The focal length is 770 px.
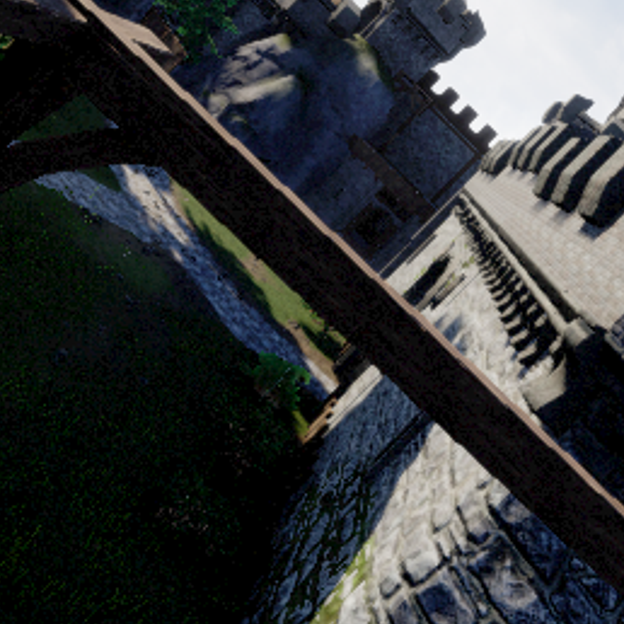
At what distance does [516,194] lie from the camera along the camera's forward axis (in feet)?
76.2

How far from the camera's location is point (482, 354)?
15.2m

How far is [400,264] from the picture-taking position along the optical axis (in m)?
42.0

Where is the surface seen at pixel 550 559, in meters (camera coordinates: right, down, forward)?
(2.93, 2.98, 9.52)

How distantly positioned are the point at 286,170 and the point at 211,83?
696 centimetres

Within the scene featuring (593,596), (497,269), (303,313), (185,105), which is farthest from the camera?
(303,313)

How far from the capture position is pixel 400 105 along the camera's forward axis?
2148 inches

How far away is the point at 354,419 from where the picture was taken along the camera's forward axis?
826 inches

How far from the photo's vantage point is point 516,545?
985 centimetres

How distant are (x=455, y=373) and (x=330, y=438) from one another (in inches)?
695

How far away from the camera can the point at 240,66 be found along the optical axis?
4811 cm

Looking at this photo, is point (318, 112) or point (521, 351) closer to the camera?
point (521, 351)

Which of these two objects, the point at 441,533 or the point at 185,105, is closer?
the point at 185,105

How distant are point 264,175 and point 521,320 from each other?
10.8 meters

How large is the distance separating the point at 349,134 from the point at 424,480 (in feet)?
127

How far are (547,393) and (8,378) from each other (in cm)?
1021

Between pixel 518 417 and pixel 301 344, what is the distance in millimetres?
25988

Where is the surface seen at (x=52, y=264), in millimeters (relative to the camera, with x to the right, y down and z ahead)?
(-5551, -1188, 18821)

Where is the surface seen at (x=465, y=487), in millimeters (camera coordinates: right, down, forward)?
(2182, 2395, 10966)

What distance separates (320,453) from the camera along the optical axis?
2136cm

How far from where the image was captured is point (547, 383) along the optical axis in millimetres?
9986

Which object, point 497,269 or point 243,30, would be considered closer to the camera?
point 497,269

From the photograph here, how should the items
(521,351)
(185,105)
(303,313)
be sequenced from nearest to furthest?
1. (185,105)
2. (521,351)
3. (303,313)
